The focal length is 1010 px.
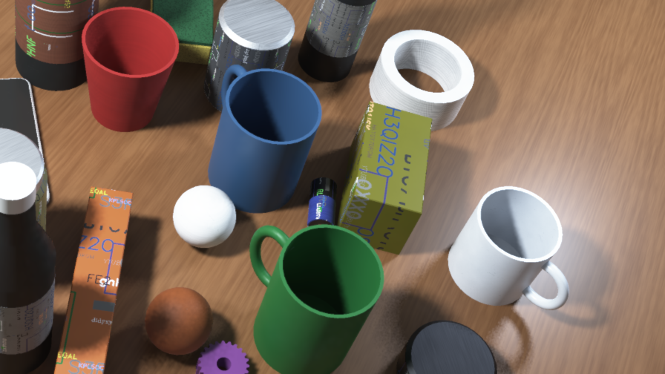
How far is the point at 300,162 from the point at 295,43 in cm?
22.8

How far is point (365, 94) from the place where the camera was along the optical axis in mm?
1096

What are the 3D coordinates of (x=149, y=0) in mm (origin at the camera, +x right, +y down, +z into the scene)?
(-199, -203, 1099)

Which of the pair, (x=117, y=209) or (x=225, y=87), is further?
(x=225, y=87)

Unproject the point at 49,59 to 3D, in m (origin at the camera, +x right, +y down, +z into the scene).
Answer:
(-0.269, -0.121, 0.959)

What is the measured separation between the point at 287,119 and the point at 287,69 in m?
0.128

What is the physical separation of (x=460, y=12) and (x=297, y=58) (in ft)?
0.756

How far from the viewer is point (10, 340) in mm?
769

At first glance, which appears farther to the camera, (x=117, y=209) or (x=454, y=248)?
(x=454, y=248)

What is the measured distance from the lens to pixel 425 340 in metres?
0.892

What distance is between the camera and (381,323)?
0.932 m

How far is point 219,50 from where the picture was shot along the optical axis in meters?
0.973

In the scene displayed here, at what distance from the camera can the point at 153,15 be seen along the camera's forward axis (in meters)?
0.955

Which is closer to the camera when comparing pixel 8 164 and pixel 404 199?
pixel 8 164

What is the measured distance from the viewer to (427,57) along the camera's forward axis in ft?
3.672

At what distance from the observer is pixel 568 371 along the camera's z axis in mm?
952

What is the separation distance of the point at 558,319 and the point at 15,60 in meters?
0.594
